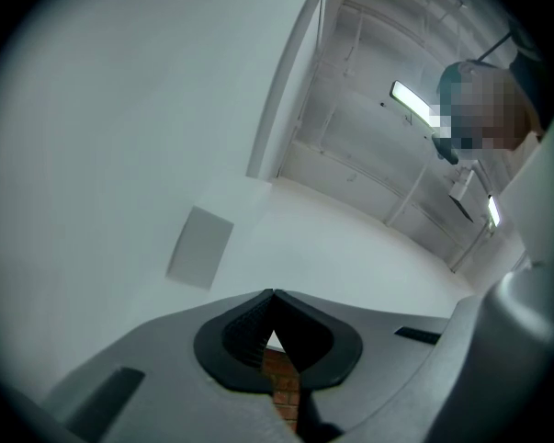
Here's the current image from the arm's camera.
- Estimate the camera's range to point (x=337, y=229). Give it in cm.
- ~108.2 centimeters
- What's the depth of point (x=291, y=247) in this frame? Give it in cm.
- ~72.5 centimeters
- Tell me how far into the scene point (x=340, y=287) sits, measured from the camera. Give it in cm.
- ~60.2 centimeters
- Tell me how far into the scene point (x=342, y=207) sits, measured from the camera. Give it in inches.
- ~62.6 inches
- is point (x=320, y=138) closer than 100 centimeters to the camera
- No
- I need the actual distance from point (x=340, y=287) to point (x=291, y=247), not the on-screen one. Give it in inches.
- ~12.4 inches
